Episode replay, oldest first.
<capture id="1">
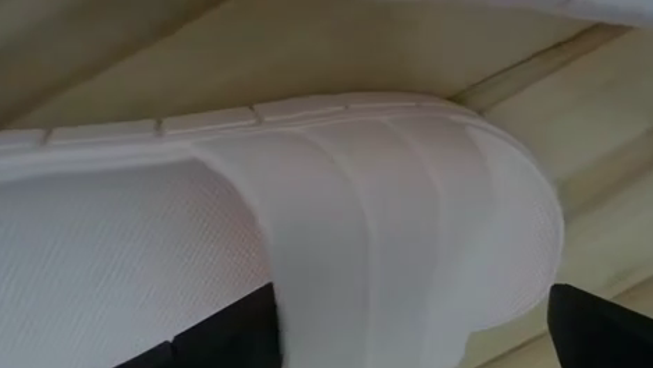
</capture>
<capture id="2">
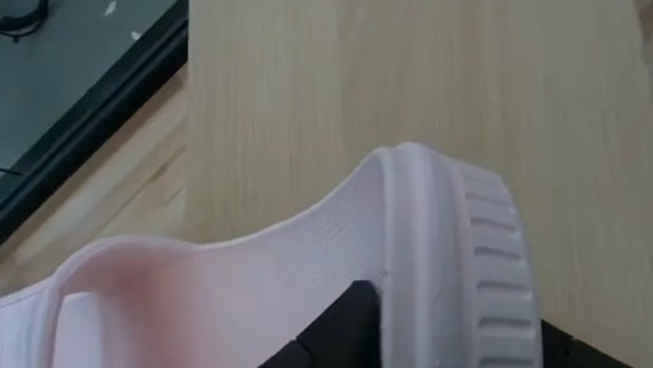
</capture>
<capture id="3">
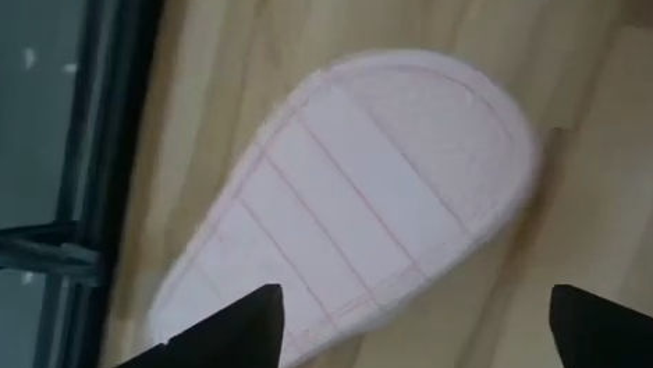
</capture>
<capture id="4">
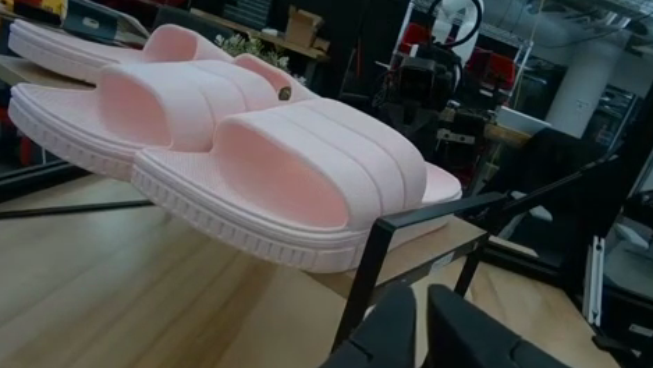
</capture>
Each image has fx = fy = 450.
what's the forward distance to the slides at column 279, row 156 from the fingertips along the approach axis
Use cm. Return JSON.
{"answer_cm": 10.4}
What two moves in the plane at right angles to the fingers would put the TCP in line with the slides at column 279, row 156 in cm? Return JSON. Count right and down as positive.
{"right_cm": -5.5, "down_cm": -1.7}
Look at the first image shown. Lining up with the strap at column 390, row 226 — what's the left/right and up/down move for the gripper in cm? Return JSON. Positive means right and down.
{"right_cm": -0.7, "down_cm": -1.7}
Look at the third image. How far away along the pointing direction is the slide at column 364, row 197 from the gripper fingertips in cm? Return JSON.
{"answer_cm": 8.1}
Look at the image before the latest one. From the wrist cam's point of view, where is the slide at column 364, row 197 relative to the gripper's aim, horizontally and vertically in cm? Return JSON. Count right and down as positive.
{"right_cm": -1.6, "down_cm": -0.5}
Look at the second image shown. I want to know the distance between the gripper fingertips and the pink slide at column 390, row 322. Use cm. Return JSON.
{"answer_cm": 3.0}
